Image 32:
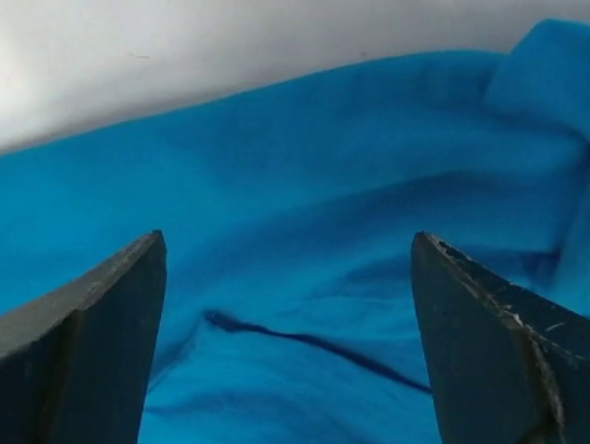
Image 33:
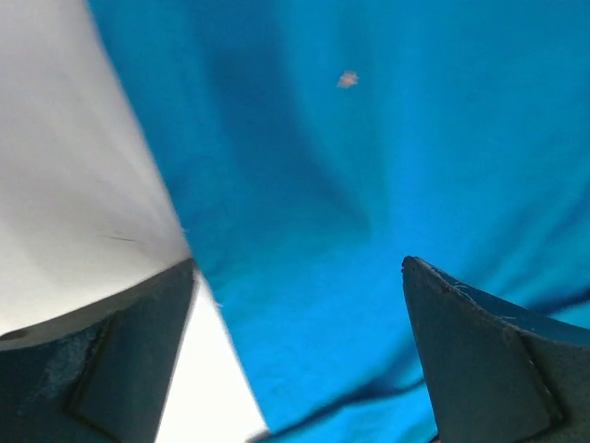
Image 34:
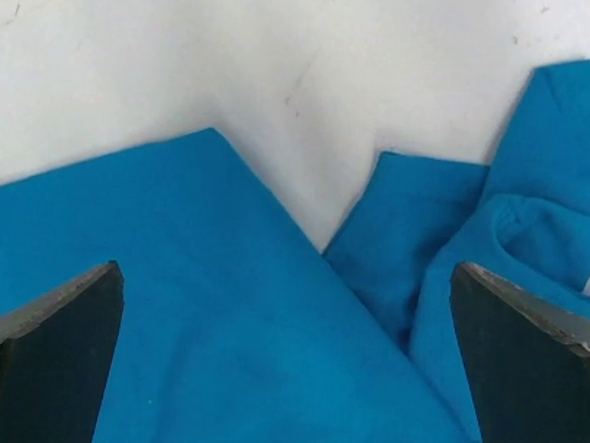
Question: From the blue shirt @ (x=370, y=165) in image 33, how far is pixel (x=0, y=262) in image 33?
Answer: About 14.5 centimetres

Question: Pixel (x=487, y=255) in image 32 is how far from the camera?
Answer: About 19.4 centimetres

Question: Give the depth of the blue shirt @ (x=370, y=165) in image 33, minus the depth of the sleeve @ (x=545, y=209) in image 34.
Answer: -8.2 centimetres

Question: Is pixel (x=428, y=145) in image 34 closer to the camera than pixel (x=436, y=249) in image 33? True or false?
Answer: False

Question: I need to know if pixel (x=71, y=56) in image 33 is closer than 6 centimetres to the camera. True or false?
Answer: False

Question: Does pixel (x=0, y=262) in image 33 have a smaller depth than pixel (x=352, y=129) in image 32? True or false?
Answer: True

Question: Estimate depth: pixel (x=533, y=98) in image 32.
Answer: About 16.5 centimetres

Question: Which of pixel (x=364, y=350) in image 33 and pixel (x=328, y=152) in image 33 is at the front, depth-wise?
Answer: Pixel (x=328, y=152) in image 33

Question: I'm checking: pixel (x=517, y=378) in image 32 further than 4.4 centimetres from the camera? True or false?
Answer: True

